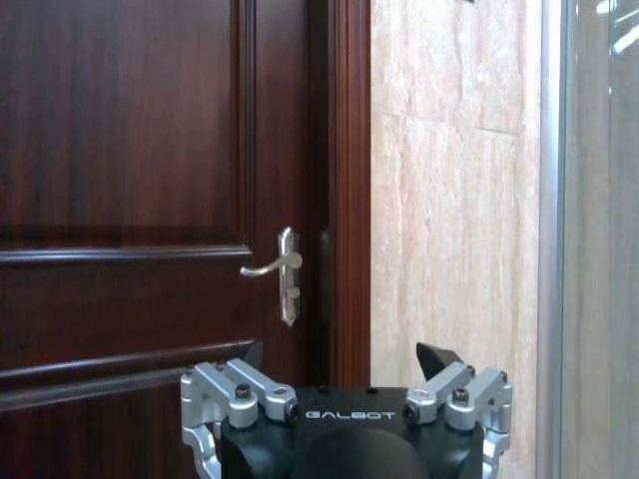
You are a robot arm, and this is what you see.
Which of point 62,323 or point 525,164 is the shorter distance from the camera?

point 62,323

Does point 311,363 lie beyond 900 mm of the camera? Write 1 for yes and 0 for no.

0

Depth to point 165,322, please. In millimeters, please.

606 mm

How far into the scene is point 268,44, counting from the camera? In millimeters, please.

650 mm

